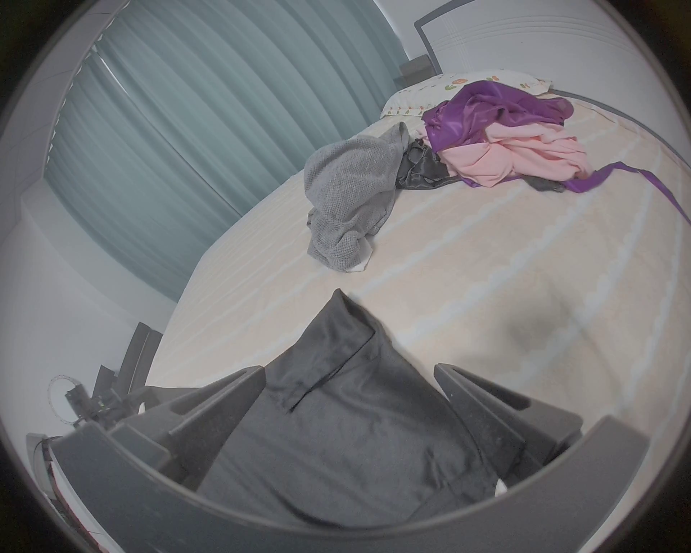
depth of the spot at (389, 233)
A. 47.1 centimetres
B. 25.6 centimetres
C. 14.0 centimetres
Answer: B
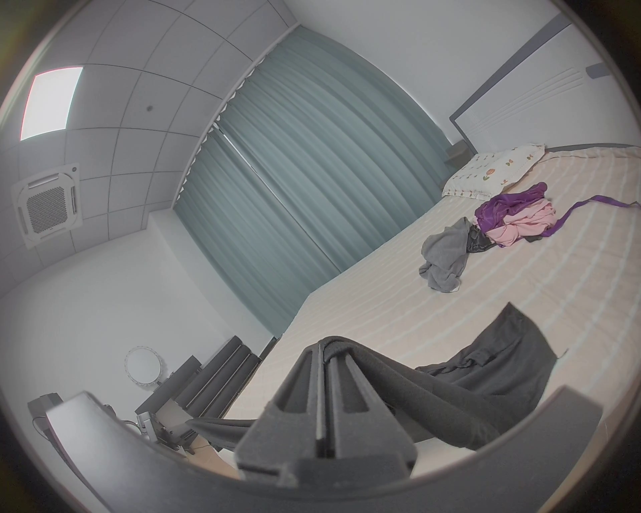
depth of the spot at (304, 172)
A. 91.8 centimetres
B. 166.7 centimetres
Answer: B
